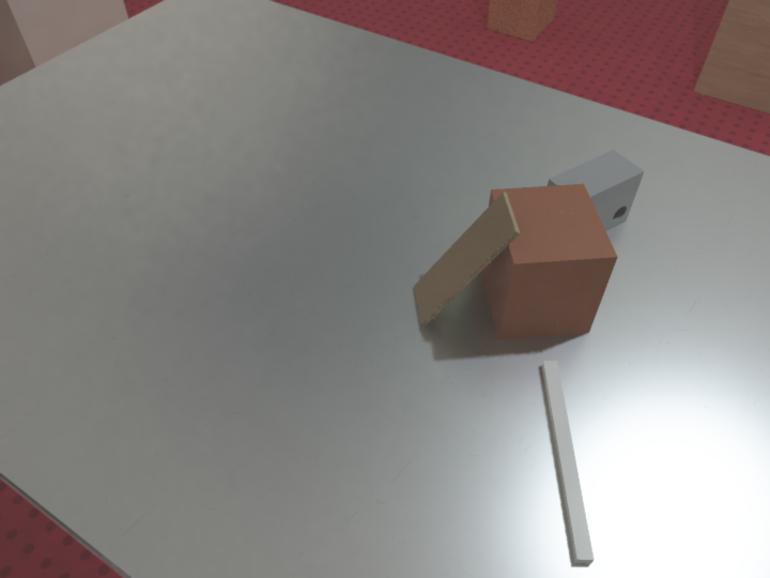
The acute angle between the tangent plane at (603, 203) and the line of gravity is 0 degrees.
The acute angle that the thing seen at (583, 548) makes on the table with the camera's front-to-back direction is 1 degree.
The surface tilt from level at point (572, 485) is 0 degrees.
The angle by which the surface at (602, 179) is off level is 0 degrees.
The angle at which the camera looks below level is 48 degrees.
